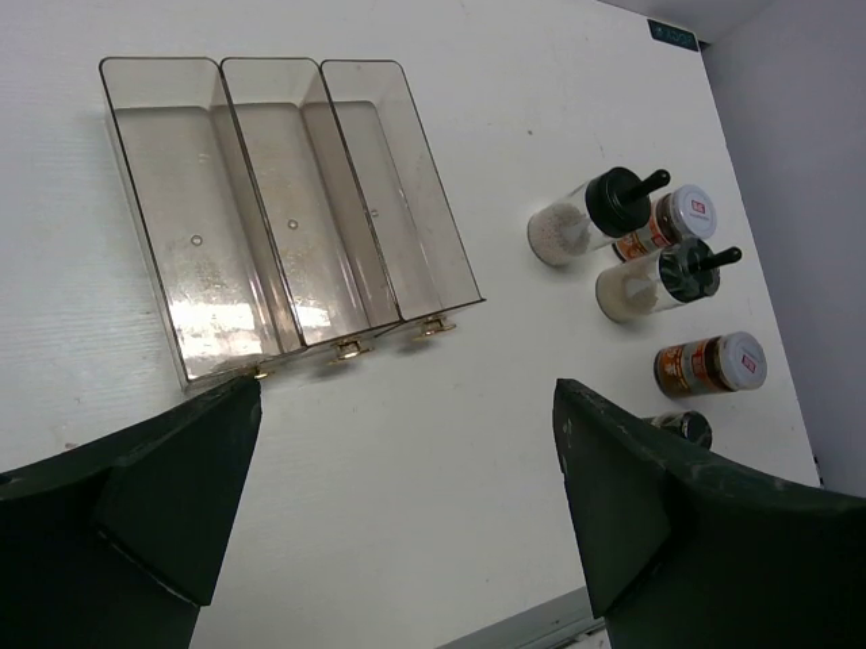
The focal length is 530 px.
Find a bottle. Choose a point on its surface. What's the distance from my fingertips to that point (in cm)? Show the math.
Where the fingertips would meet: at (403, 389), depth ~ 14.9 cm
Bottle: at (609, 206), depth ~ 47.6 cm
Ahead = object depth - fingertip depth = 47.6 - 14.9 = 32.7 cm
Right of the fingertips ~ 17.3 cm
Down from the fingertips ~ -12.8 cm
Distance = sqrt(ahead**2 + right**2 + down**2) = sqrt(32.7**2 + 17.3**2 + (-12.8)**2) = 39.1 cm
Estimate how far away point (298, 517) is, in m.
0.40
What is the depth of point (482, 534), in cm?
47.0
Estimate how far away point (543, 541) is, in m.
0.50
